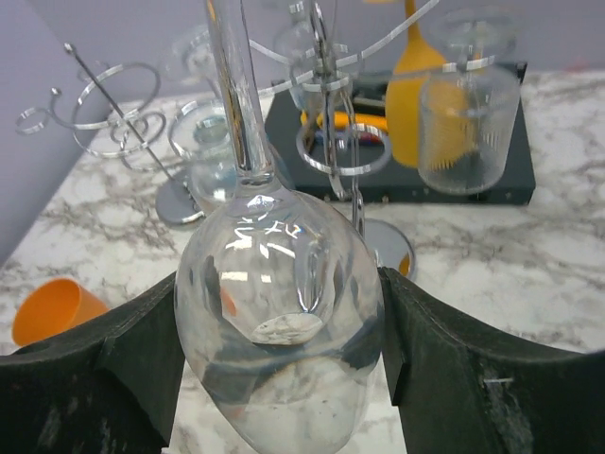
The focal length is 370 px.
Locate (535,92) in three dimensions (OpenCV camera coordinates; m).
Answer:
(0.412, -0.246, 0.656)

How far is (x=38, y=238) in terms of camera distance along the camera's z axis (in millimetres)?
735

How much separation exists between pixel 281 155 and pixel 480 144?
0.422 m

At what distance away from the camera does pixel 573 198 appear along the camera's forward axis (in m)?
0.525

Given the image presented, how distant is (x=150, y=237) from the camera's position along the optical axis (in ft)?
2.186

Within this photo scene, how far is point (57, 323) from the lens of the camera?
1.468ft

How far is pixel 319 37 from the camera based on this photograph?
261 millimetres

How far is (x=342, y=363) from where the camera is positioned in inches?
4.20

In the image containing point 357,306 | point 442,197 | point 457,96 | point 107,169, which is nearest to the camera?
point 357,306

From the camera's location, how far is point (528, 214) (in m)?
0.527

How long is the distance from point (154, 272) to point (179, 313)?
55.5 cm

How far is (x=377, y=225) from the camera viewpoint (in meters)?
0.565

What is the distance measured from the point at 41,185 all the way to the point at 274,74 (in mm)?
583

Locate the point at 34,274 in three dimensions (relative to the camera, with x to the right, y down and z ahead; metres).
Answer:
(-0.504, 0.084, 0.681)

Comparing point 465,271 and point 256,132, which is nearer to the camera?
point 256,132

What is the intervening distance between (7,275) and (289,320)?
0.824 m

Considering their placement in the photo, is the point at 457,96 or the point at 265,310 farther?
the point at 457,96

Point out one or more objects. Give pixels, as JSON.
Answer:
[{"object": "wine glass rack", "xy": [320, 57]}]
